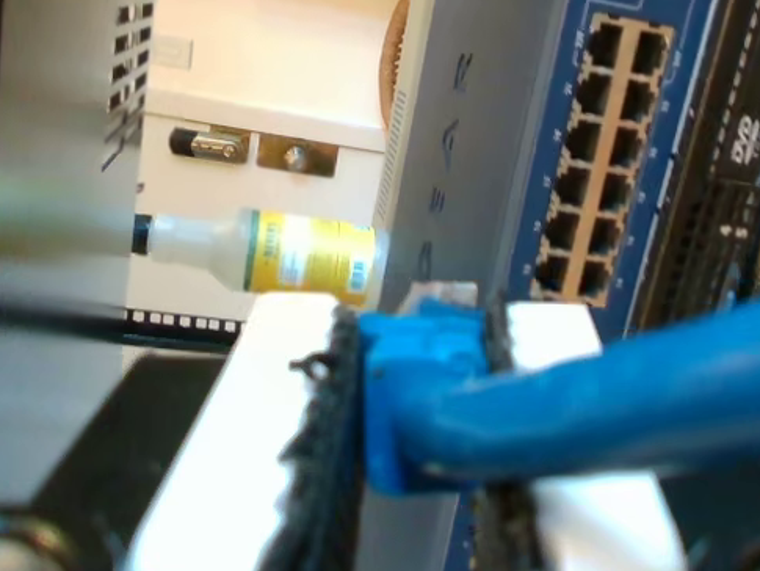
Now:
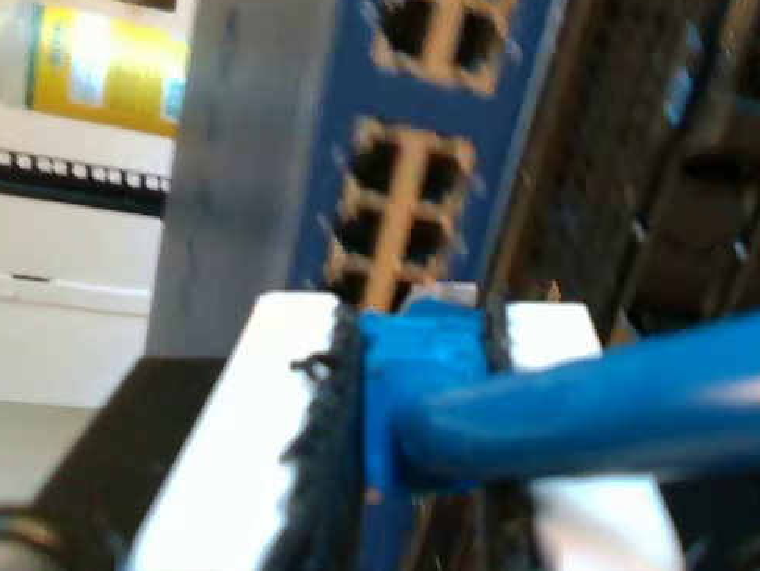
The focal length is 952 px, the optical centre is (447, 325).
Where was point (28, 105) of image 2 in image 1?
[246, 288]
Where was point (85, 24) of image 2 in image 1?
[292, 224]
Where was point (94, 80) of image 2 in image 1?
[297, 265]
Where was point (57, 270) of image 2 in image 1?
hidden
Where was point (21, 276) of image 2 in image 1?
hidden
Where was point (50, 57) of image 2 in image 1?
[265, 250]
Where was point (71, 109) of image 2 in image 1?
[279, 289]
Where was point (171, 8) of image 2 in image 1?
[331, 174]
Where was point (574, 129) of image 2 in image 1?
[660, 326]
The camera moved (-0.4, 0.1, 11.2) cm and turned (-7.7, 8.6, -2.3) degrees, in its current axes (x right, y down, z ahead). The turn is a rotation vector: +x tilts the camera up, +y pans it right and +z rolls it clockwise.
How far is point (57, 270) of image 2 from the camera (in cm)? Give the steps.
Same point in image 1: hidden, so can't triangulate
Depth by eye ≈ 268.4 cm
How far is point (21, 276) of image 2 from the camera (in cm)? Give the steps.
Same point in image 1: hidden, so can't triangulate
Depth by eye ≈ 265.9 cm
